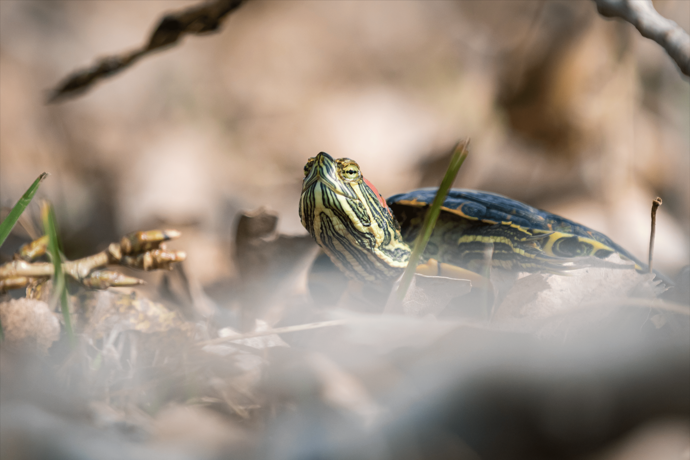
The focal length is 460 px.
### From the surface at x=597, y=319, how far is the dry twig near x=653, y=229, in metres? Answer in JSON.
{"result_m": 0.056}

### Need to know the nearer one: the dry twig near x=653, y=229 or the surface at x=561, y=344. Answer in JSON.
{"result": "surface at x=561, y=344"}

### In this picture, how far from the camera is the surface at x=365, y=355, in metres? Answer in JSON.
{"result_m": 0.180}

